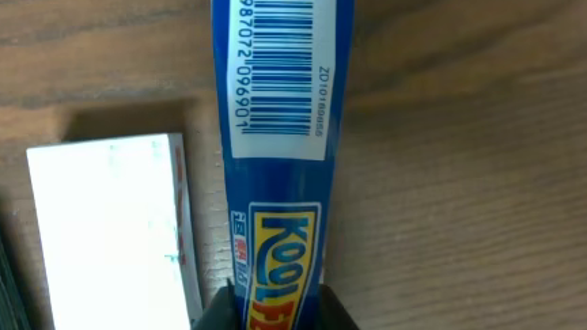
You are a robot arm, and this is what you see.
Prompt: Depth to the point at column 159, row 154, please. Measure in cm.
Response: 15.1 centimeters

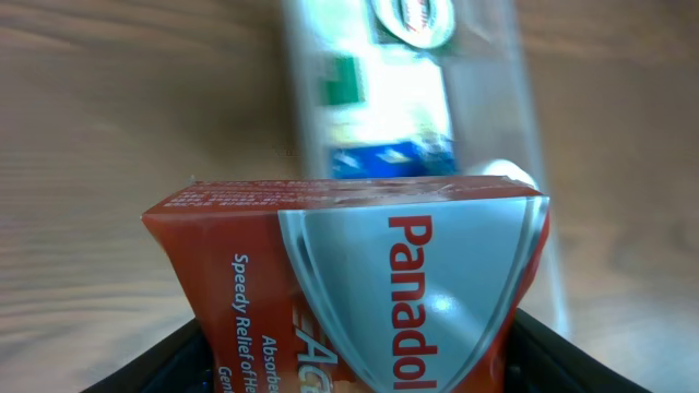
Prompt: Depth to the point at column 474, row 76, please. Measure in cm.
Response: 32.5 centimeters

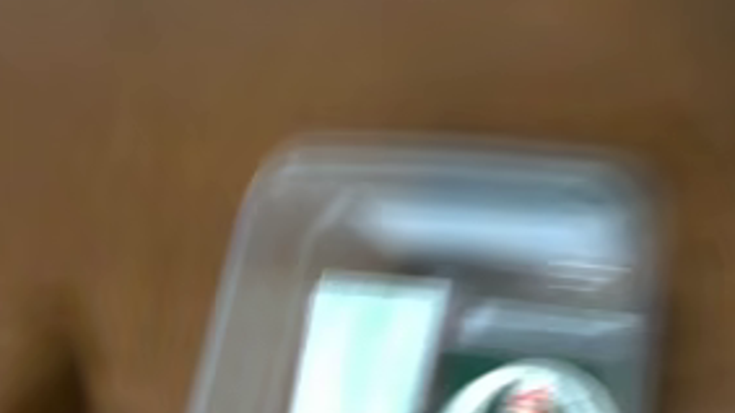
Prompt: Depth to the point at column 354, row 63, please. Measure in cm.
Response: 42.2 centimeters

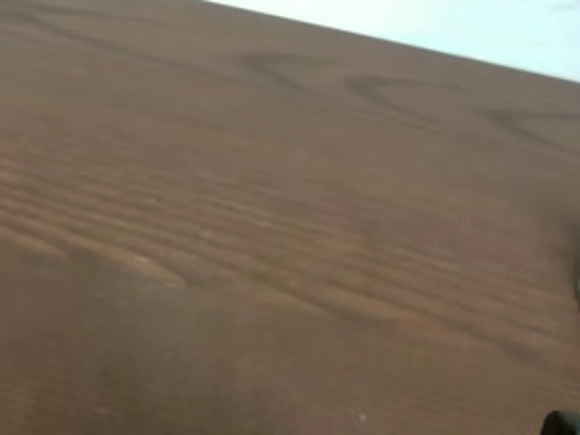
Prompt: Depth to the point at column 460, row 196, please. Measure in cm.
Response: 44.3 centimeters

